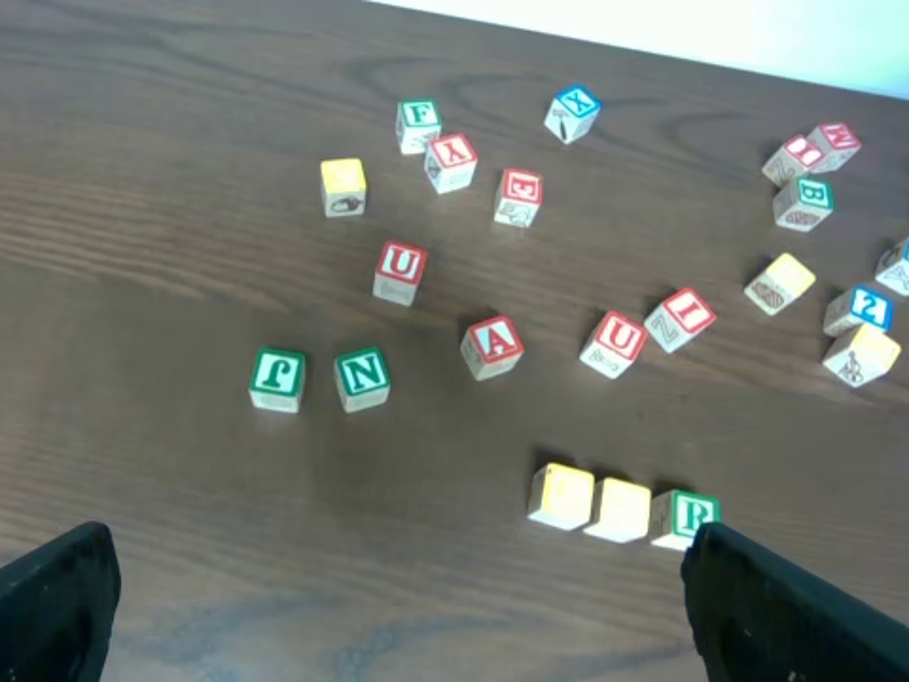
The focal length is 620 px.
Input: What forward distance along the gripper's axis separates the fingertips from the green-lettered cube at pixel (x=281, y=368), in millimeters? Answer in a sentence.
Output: The gripper's remaining advance to be level with the green-lettered cube at pixel (x=281, y=368) is 268mm.
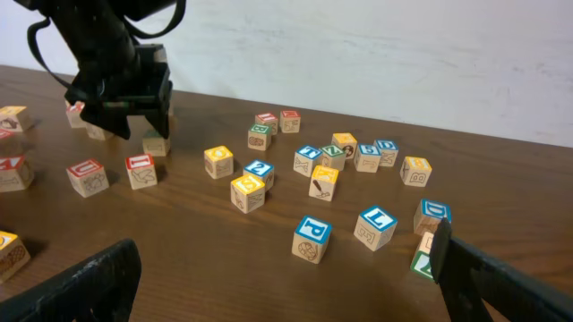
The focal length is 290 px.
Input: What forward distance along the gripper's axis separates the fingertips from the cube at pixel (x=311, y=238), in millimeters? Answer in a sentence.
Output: The gripper's remaining advance to be level with the cube at pixel (x=311, y=238) is 151mm.
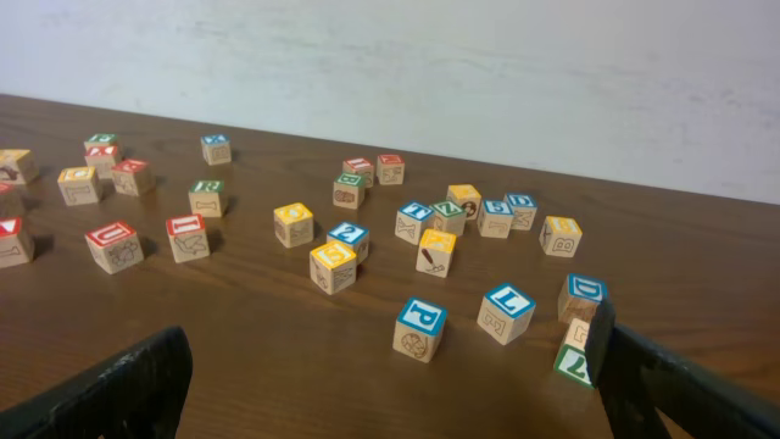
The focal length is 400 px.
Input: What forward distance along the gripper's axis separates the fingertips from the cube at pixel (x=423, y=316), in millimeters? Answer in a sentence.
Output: The gripper's remaining advance to be level with the cube at pixel (x=423, y=316) is 162mm.
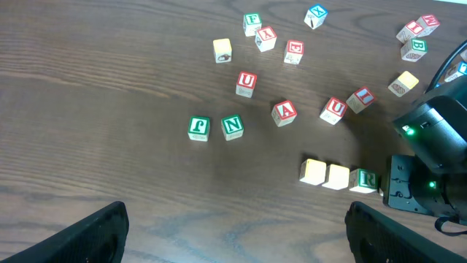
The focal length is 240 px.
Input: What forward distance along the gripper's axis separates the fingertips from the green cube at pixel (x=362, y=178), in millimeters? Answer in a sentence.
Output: The gripper's remaining advance to be level with the green cube at pixel (x=362, y=178) is 218mm.
